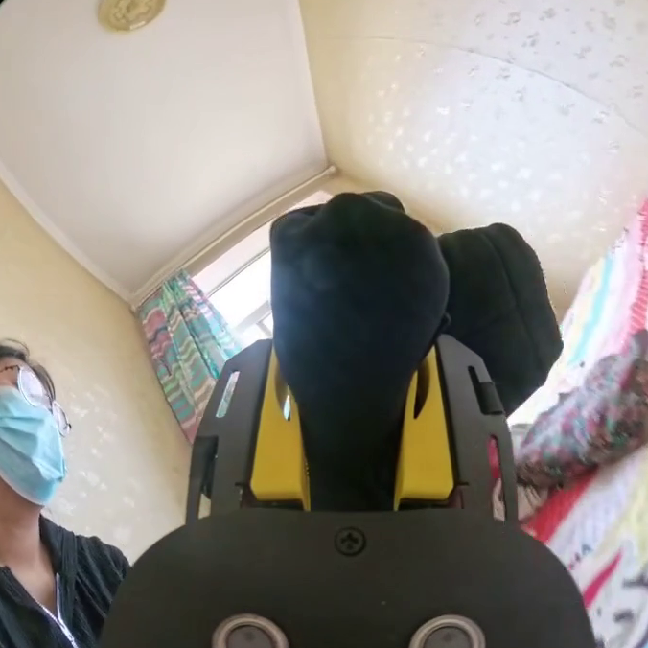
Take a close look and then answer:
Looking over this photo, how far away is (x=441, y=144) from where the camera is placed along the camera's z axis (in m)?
1.40

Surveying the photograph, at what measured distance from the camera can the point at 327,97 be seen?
5.901 ft

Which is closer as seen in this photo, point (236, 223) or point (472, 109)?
point (472, 109)

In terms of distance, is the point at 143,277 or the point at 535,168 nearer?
the point at 535,168

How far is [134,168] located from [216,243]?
92.5cm

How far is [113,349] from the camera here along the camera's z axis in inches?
54.94

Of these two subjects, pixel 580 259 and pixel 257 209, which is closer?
pixel 580 259

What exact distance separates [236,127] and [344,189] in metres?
1.10

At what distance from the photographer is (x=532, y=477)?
0.37 m

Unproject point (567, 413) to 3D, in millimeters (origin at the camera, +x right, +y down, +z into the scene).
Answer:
(472, 174, 367)

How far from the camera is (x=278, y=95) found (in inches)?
66.08

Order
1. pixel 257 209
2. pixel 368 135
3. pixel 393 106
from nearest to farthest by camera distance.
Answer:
pixel 393 106, pixel 368 135, pixel 257 209

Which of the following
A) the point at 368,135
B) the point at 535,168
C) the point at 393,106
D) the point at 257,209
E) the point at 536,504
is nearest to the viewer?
the point at 536,504

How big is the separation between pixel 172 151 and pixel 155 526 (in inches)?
84.33

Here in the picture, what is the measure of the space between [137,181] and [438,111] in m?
2.02

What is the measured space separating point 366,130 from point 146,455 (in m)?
2.55

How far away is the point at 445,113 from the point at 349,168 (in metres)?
1.21

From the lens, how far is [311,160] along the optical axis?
92.74 inches

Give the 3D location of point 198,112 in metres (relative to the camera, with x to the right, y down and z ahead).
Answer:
(-0.901, -1.457, 1.424)

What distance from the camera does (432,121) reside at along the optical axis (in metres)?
1.32

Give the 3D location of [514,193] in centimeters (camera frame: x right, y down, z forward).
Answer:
(110.3, -79.0, 121.9)

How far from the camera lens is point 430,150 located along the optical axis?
4.927 ft

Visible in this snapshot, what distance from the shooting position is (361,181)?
7.546ft
